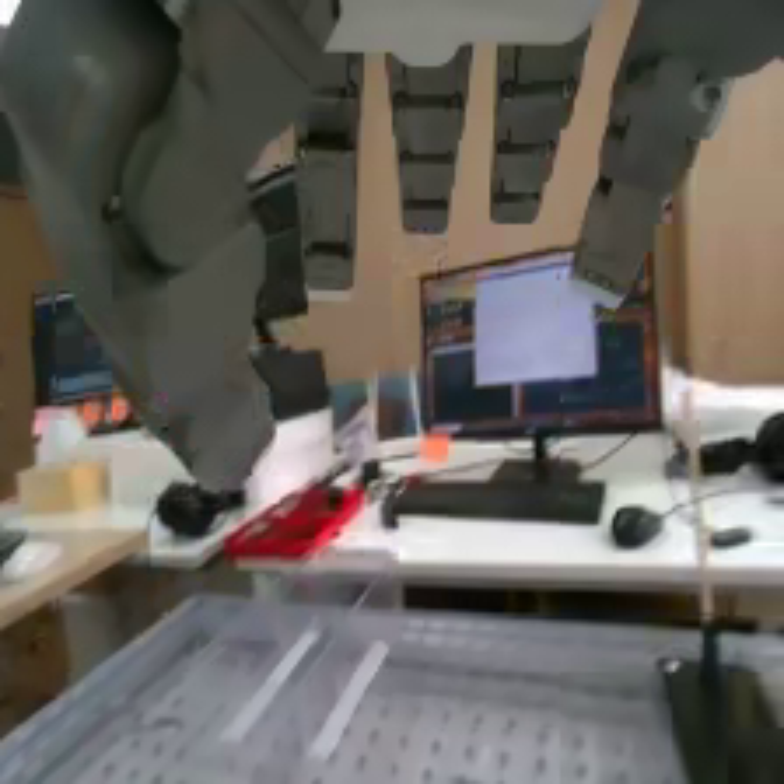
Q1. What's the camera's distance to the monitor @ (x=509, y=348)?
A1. 111.3cm

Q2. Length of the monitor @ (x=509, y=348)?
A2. 51.1cm

